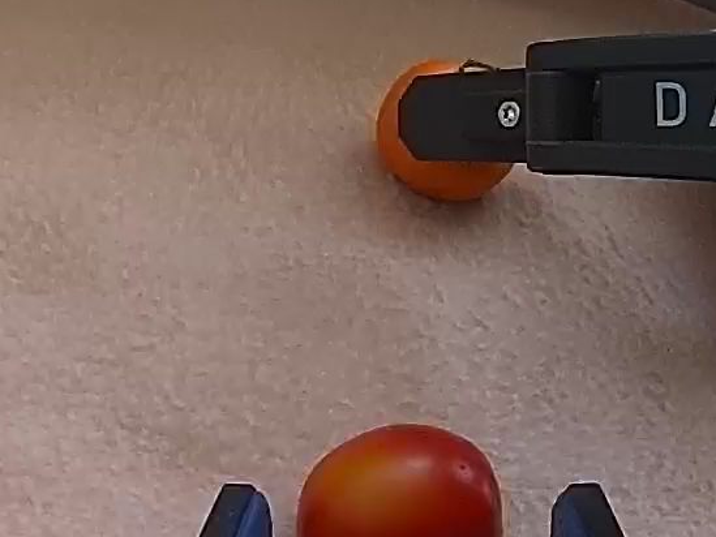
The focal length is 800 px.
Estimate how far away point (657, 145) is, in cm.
9.7
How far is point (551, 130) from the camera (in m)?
0.109
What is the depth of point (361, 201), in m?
0.192
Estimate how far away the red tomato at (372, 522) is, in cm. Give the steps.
True span: about 3.3 cm
Opposite edges: (295, 527), (504, 514)
Span in pixels = sqrt((504 - 295)^2 + (527 - 514)^2) = 209 px
Depth = focal length * true span / span in pixels = 800 * 3.3 / 209 = 12.6 cm
